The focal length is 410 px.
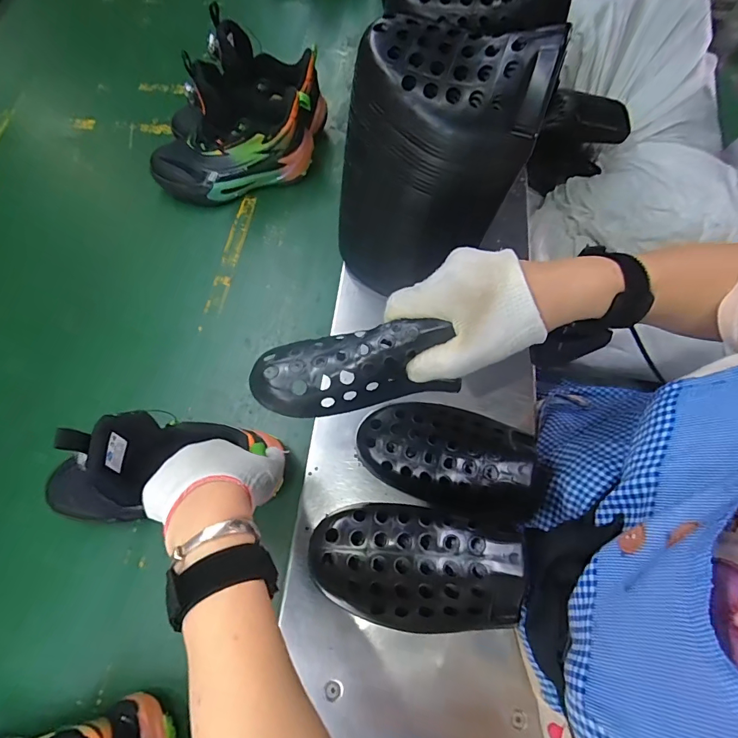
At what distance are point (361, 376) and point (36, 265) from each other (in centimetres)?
57.4

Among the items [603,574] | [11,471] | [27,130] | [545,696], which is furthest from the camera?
[27,130]

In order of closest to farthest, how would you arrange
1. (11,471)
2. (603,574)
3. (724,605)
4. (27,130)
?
(724,605) < (603,574) < (11,471) < (27,130)

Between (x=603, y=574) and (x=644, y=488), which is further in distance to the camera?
(x=644, y=488)

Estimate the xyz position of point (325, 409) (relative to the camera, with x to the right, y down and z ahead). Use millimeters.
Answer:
(-30, 28, 286)

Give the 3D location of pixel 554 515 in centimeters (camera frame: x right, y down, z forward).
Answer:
(14.9, 11.7, 32.9)

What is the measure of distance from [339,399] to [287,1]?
903 millimetres

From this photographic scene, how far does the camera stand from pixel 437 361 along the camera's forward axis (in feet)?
0.886

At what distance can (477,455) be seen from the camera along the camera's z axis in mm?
320

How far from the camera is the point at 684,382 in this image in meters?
0.257

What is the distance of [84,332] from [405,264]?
16.37 inches

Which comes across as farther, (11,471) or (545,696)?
(11,471)

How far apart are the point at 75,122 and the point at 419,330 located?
0.776 m

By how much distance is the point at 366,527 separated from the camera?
0.939 feet

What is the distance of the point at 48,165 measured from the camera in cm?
65.8

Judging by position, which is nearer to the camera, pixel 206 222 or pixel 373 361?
pixel 373 361

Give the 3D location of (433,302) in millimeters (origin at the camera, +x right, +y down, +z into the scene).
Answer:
(42, -43, 265)

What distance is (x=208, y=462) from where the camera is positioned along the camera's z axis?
308 millimetres

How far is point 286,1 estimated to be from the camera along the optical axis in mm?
796

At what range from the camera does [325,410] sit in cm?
28.7

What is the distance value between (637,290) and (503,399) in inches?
7.55

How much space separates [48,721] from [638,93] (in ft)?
3.424

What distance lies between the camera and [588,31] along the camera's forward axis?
0.648 metres
